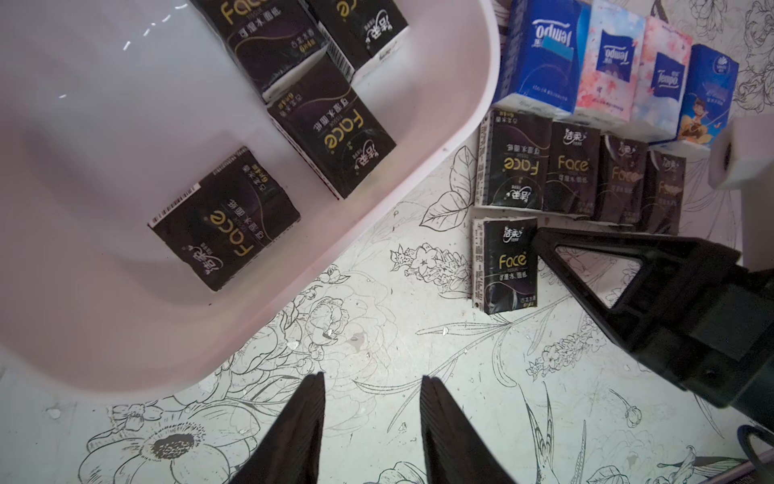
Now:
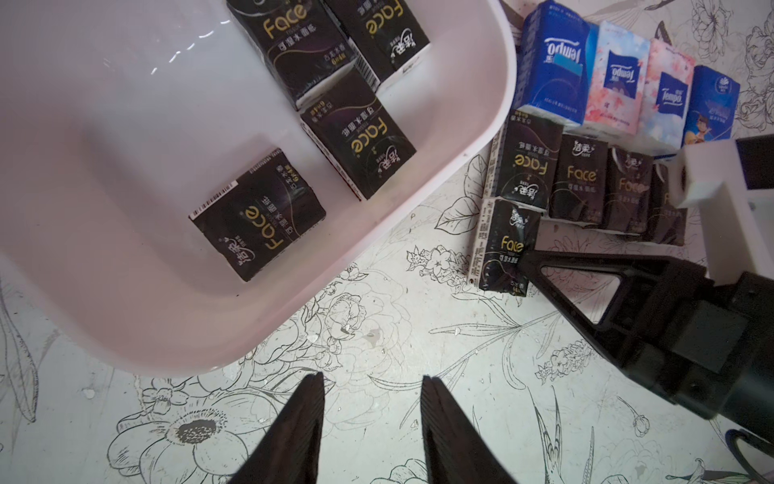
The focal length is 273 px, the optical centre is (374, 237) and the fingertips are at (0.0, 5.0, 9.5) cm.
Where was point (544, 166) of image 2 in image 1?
[535, 166]
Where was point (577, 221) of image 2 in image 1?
[568, 213]
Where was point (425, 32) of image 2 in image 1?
[403, 13]
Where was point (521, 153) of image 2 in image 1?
[510, 156]
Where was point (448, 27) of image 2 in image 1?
[428, 7]
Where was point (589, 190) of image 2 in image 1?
[581, 180]
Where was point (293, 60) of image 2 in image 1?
[256, 48]
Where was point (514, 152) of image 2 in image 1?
[502, 156]
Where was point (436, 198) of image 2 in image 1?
[420, 193]
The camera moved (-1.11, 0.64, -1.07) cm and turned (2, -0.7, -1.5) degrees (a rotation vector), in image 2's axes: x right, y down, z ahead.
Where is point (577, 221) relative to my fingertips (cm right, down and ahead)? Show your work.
In image 1: (568, 213)
Lens distortion: small
With the camera's turn undone = (568, 213) rotated by (-2, 0.7, 1.5) degrees = (573, 228)
Parallax in y = 228 - 221 = 7 px, too small to triangulate
Depth by eye ≈ 21.1 cm
Right of the camera = (x - centre x) × depth / focal length = (577 - 374) × 21.1 / 273 = 15.7 cm
Down from the camera = (y - centre y) × depth / focal length = (221 - 237) × 21.1 / 273 = -1.2 cm
Offset = (right, down, depth) - fingertips = (15.7, -1.2, 21.1) - (0.0, 5.0, 9.5) = (15.7, -6.2, 11.6) cm
Would closing now pinch that exact spot? no
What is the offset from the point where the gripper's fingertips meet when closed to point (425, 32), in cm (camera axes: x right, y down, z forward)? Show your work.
In image 1: (403, 13)
Lens distortion: small
With the camera's turn undone = (403, 13) rotated by (-2, 0.7, 1.5) degrees = (411, 29)
Parallax in x = 411 - 425 = -14 px
Pixels from centre = 411 - 374 = 37 px
Depth = (focal length × move right - pixels from centre × move ahead) / parallax = (273 × (-1.11) - 37 × (-1.07)) / (-14) = (-303.03 - (-39.59)) / (-14) = -263.44 / (-14) = 18.8 cm
Right of the camera ≈ 3.6 cm
Down from the camera ≈ -13.3 cm
Offset = (right, down, depth) - fingertips = (3.6, -13.3, 18.8) - (0.0, 5.0, 9.5) = (3.6, -18.3, 9.3) cm
Would closing now pinch that exact spot? no
